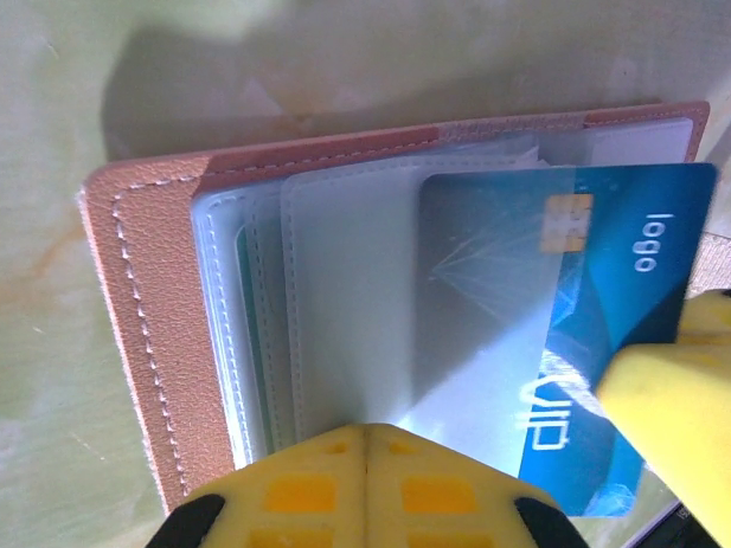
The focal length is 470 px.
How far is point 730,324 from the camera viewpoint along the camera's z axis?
0.326 feet

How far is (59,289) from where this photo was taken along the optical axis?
0.204ft

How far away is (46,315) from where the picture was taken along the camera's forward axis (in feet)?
0.20

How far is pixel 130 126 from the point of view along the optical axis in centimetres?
6.0

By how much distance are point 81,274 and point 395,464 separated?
0.178 ft

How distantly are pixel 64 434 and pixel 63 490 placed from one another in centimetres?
1.1

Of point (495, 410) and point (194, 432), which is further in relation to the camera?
point (495, 410)

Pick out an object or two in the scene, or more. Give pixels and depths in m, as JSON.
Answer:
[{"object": "card holder", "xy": [148, 346], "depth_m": 0.067}]

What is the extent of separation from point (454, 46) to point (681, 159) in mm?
84

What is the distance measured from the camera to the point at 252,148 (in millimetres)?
67

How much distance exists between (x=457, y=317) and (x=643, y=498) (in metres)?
0.29

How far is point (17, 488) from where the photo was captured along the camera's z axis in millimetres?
68

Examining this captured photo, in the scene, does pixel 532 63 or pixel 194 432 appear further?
pixel 532 63

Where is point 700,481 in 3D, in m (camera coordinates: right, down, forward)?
(0.057, 0.035, 0.079)

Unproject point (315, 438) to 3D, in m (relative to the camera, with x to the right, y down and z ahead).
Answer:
(-0.009, 0.029, 0.083)

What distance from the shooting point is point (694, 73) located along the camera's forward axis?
13.7cm

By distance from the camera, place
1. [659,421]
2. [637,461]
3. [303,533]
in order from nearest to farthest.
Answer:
[303,533] < [659,421] < [637,461]

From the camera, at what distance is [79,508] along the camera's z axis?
0.07 metres
